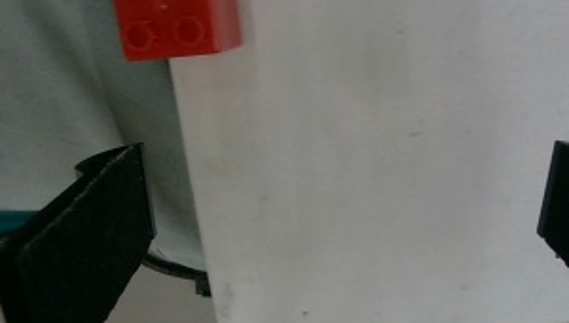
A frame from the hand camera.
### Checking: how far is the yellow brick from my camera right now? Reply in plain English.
I don't see the yellow brick anywhere in the frame.

